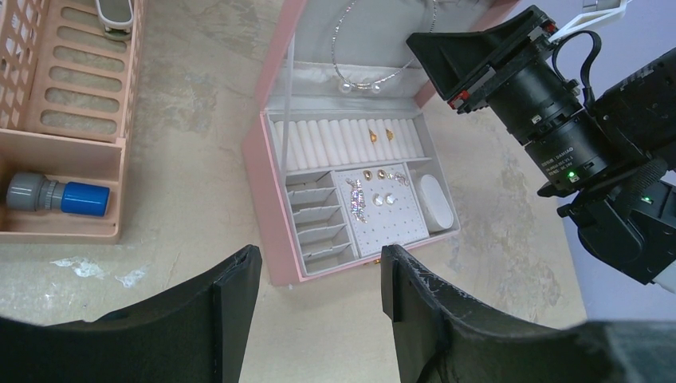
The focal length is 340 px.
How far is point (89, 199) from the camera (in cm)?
29.2
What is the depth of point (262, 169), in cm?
35.5
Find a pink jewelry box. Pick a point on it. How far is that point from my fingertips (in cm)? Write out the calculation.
Where the fingertips would meet: at (325, 252), depth ≈ 14.8 cm
Pink jewelry box: at (381, 21), depth ≈ 31.6 cm
Forward = object depth - fingertip depth = 31.6 - 14.8 = 16.8 cm
Right of the fingertips ≈ 4.3 cm
Down from the fingertips ≈ -18.5 cm
Distance = √(forward² + right² + down²) = √(16.8² + 4.3² + (-18.5)²) = 25.4 cm
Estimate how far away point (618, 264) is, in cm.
27.0
